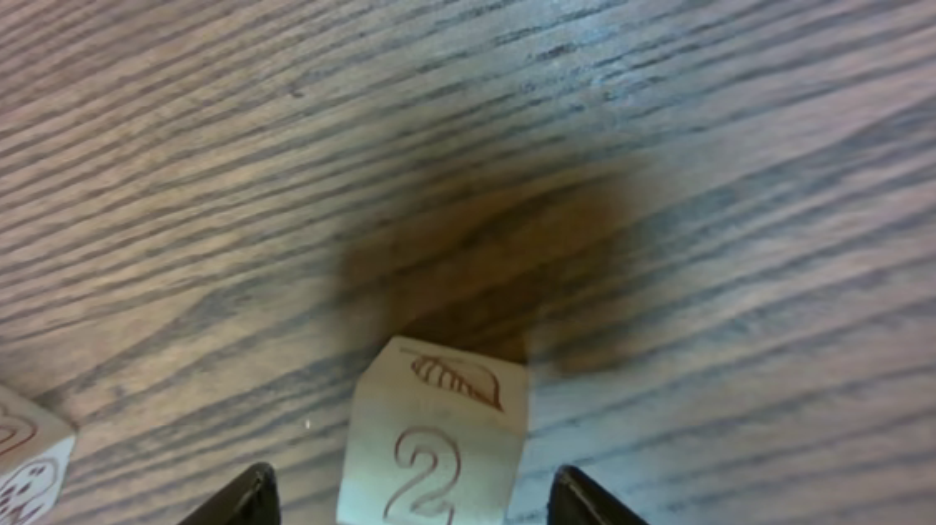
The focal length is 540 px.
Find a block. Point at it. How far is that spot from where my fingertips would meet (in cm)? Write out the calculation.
Where the fingertips would meet: at (409, 495), depth: about 9.5 cm
Block: at (439, 399), depth: about 9.3 cm
Forward = object depth - fingertip depth = 9.3 - 9.5 = -0.2 cm
Right of the fingertips: about 0.5 cm
Down from the fingertips: about -1.7 cm
Distance = sqrt(forward^2 + right^2 + down^2) = sqrt((-0.2)^2 + 0.5^2 + (-1.7)^2) = 1.8 cm
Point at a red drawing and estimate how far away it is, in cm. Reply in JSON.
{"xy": [421, 512], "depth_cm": 9.5}
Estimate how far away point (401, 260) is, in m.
0.117
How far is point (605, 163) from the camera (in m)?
0.105
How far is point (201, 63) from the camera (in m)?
0.117
